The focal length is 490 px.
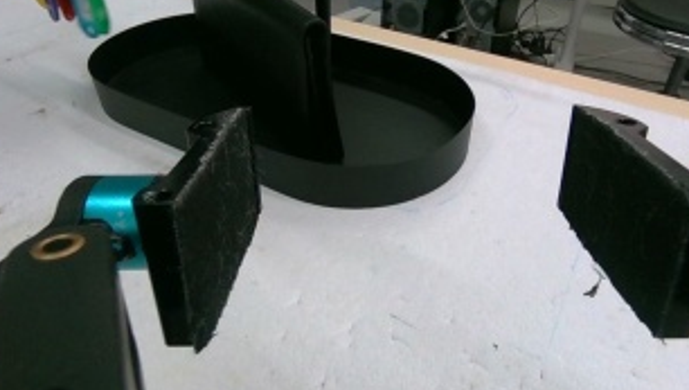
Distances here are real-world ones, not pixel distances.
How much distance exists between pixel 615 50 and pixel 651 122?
6.386 feet

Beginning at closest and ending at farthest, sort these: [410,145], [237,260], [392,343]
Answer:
[237,260] → [392,343] → [410,145]

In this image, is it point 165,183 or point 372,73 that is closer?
point 165,183

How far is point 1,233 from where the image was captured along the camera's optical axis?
0.872 ft

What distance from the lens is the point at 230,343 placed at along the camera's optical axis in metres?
0.212

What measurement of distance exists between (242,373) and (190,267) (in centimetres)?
13.4

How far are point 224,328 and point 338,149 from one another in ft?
0.410

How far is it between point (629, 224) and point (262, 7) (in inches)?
9.60

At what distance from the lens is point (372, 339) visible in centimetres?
21.1

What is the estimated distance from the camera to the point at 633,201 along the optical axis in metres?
0.084

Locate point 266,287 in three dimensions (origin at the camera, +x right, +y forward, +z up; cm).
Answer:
(-3.6, 23.5, -4.3)

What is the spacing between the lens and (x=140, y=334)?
0.708 feet

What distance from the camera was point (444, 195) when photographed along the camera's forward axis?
0.930ft

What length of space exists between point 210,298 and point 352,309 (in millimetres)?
140

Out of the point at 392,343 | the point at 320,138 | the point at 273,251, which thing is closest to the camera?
the point at 392,343

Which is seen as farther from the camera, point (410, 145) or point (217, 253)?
point (410, 145)

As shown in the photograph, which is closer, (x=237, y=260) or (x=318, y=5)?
(x=237, y=260)

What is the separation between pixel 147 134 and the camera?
33.3 centimetres

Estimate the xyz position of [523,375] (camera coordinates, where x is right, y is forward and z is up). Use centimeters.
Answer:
(7.2, 19.7, -7.2)

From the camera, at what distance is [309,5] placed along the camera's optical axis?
7.977 feet

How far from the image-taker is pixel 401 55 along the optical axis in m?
0.368

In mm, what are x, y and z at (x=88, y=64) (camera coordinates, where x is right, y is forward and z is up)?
(-183, 354, 94)

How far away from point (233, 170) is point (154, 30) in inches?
14.70
